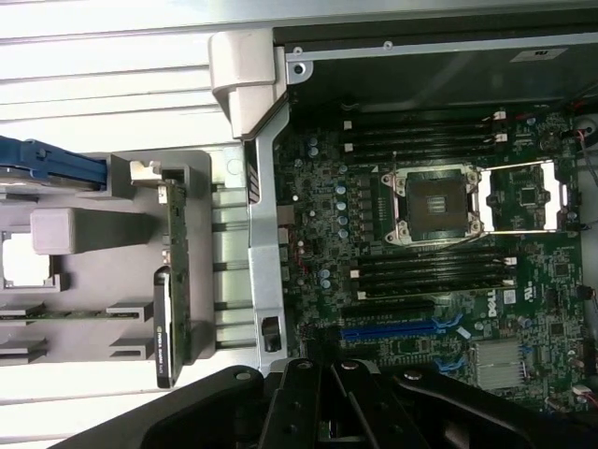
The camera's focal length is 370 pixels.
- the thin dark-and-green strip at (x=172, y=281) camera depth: 0.276 m
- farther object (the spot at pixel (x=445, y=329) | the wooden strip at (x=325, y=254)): Not found
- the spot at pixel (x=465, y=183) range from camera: 0.349 m
